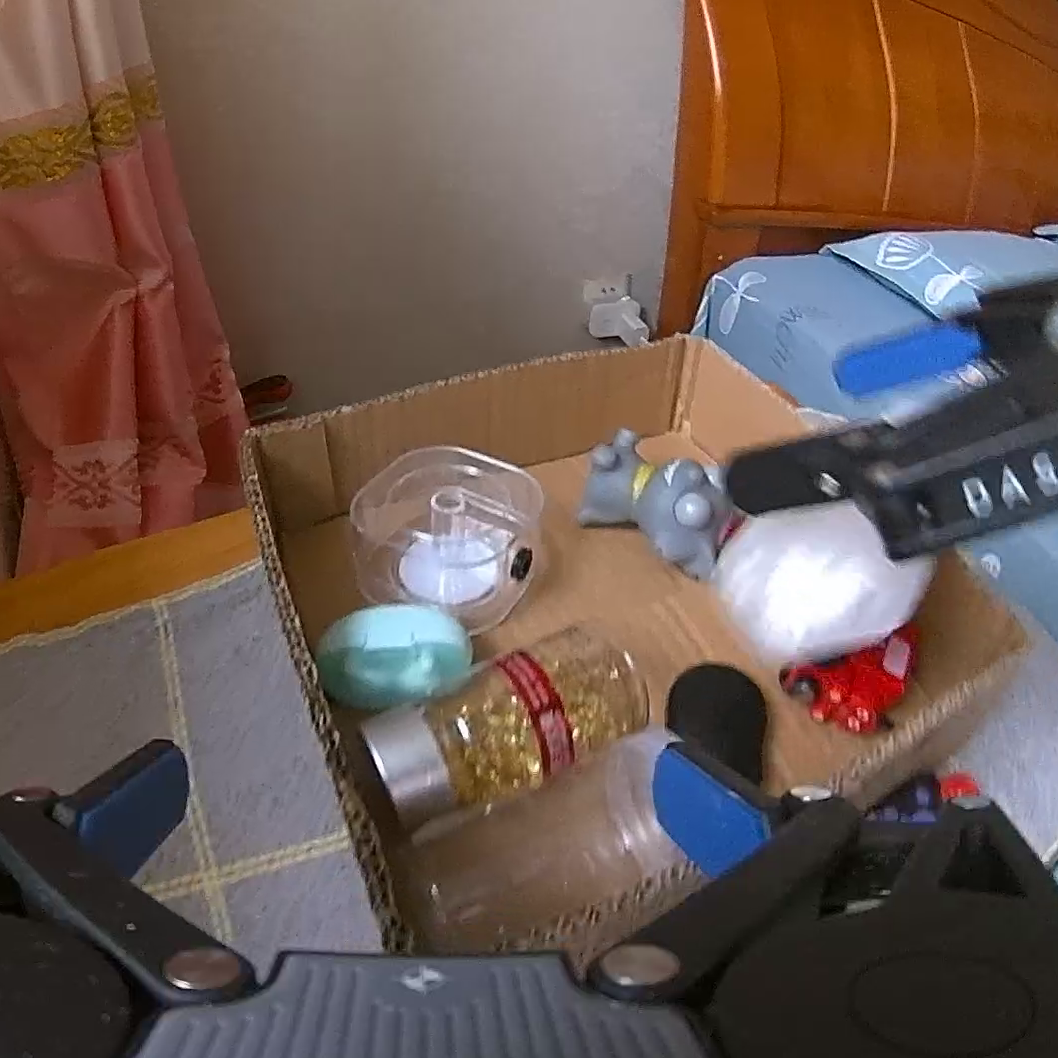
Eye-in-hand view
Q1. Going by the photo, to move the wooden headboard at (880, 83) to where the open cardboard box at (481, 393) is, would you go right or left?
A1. left

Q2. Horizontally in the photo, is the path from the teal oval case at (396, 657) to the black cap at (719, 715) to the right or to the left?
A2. right

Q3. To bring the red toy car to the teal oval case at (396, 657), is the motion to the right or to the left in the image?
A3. left

